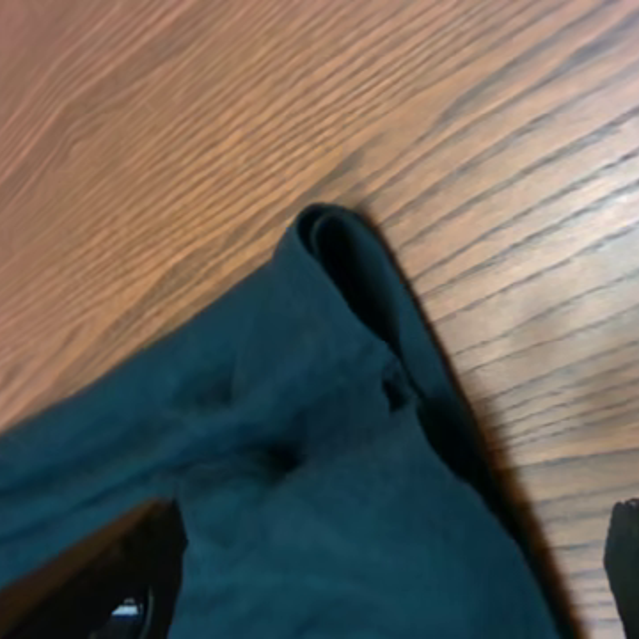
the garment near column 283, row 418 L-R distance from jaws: 0.05 m to the left
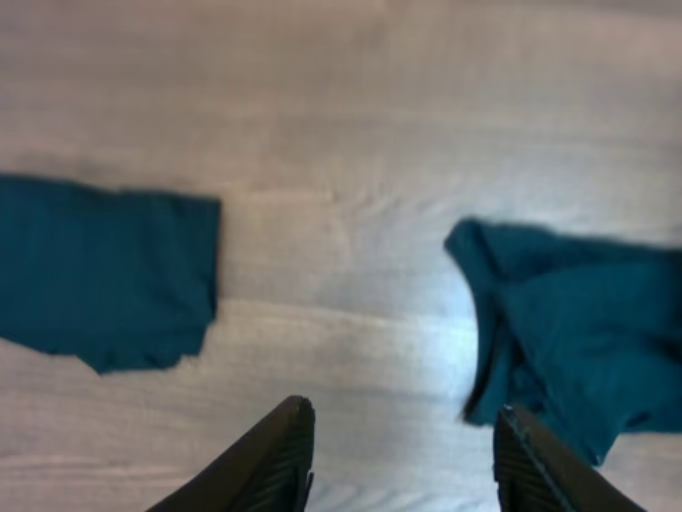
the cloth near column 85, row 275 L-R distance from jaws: 0.29 m to the left
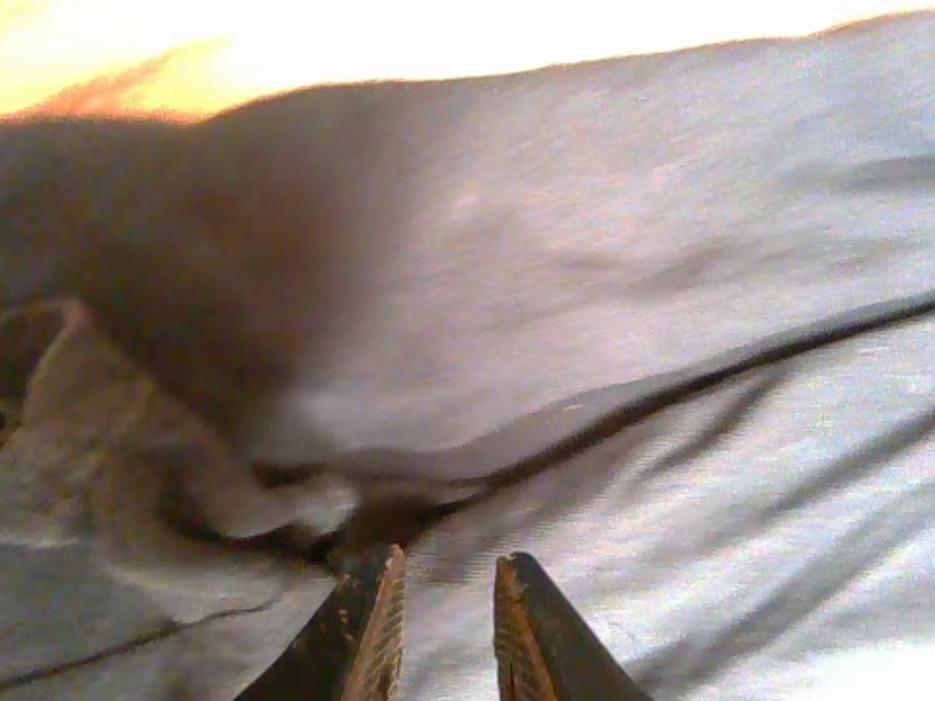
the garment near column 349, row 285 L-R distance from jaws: 0.02 m to the left
